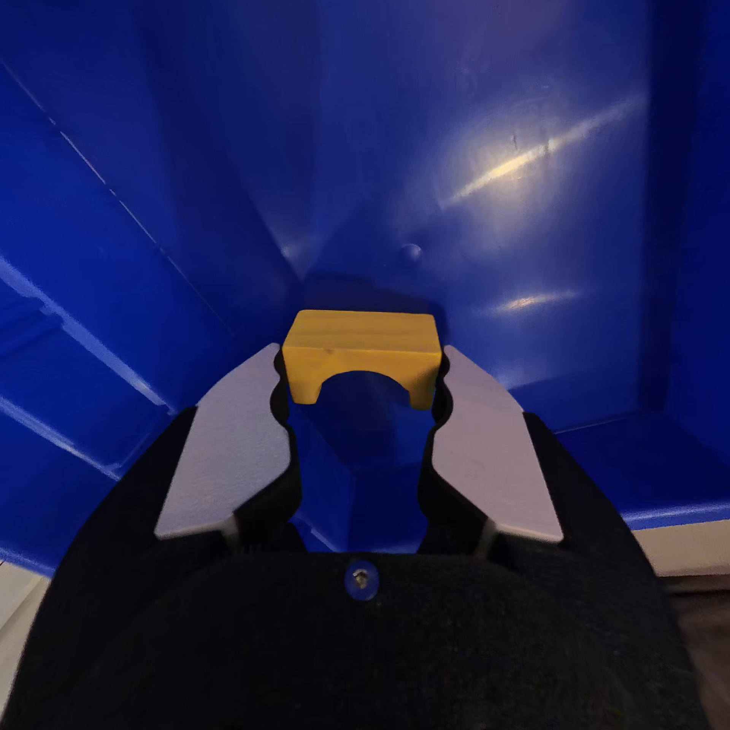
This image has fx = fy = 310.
* **the blue bin at (494, 138) distance to camera:** 99 mm
* **the yellow arch block at (361, 347) to the blue bin at (494, 138) straight line:** 81 mm
* **the spot at pixel (391, 205) depth from viewpoint:** 113 mm
* **camera proximity the spot at pixel (699, 559) vs the spot at pixel (276, 195):** The spot at pixel (276, 195)
* **distance camera to the yellow arch block at (361, 347):** 114 mm
* **the spot at pixel (418, 185) distance from viewpoint:** 109 mm
* **distance camera to the spot at pixel (161, 172):** 111 mm
* **line length the spot at pixel (161, 172) to the spot at pixel (660, 516):** 247 mm
